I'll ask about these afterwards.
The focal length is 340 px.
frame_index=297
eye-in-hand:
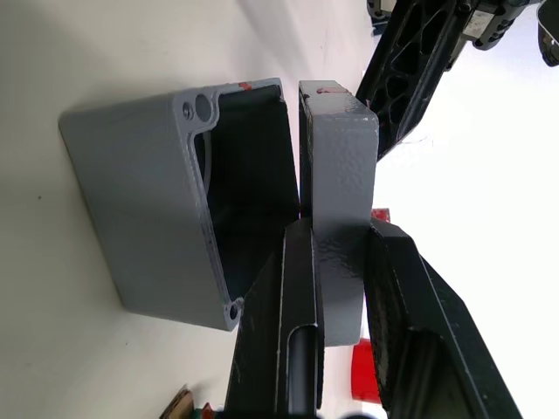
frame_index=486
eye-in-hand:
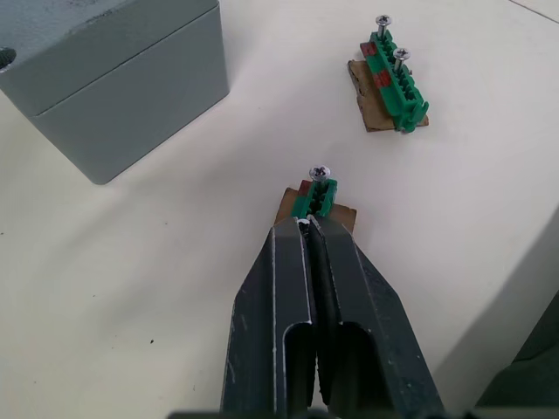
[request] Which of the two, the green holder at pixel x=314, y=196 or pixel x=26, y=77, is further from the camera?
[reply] The green holder at pixel x=314, y=196.
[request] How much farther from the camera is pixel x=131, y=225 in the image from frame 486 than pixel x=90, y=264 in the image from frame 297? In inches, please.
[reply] 1.1 in.
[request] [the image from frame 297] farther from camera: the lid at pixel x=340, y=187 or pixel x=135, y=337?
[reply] Pixel x=135, y=337.
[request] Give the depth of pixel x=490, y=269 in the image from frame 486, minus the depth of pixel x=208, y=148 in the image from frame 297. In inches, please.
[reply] -1.1 in.
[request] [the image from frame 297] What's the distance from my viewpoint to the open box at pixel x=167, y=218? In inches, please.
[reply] 3.5 in.
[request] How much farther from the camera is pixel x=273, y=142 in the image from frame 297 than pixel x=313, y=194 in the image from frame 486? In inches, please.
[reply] 0.8 in.
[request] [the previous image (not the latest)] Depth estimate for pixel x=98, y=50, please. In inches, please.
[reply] 3.8 in.
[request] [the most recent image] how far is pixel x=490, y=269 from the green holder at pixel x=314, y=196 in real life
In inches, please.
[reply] 2.5 in.
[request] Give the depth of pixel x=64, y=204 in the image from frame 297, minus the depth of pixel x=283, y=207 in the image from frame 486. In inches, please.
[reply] -1.5 in.
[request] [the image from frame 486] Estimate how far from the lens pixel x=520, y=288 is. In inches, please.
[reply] 4.4 in.
